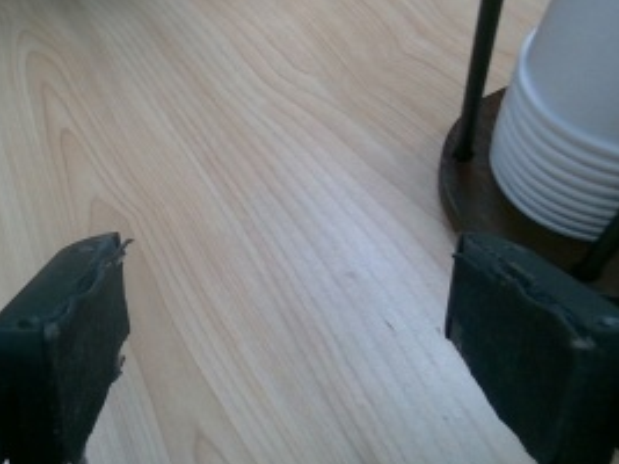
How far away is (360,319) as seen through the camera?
0.194 meters

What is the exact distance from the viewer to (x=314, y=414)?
176 mm

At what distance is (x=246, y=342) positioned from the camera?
192mm

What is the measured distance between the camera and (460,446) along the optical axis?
16.8 centimetres

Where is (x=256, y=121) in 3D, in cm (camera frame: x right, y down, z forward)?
(-2.8, -5.6, 25.5)

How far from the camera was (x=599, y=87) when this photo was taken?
14.9cm

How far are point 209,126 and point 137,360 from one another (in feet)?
0.412

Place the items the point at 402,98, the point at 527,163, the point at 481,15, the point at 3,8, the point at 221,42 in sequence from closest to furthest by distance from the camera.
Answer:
1. the point at 481,15
2. the point at 527,163
3. the point at 402,98
4. the point at 221,42
5. the point at 3,8

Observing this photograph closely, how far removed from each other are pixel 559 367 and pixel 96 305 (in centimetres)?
7.0

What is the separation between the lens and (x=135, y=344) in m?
0.195

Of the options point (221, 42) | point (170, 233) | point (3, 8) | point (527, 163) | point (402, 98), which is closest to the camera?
point (527, 163)

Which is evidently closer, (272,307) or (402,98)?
(272,307)

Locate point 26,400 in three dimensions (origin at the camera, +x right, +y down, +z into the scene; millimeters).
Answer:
(-39, 23, 64)

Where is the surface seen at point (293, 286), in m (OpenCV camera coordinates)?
(-0.007, 0.022, 0.204)

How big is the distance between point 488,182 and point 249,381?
12.1 centimetres

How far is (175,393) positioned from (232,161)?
0.113m

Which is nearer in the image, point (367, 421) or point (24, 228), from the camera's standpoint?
point (367, 421)

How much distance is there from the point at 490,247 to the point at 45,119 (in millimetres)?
264

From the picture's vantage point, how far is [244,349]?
191 millimetres

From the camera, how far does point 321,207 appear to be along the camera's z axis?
8.80 inches

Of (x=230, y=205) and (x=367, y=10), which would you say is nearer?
(x=230, y=205)

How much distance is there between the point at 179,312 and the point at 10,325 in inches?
5.54

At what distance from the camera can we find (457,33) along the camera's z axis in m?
0.277
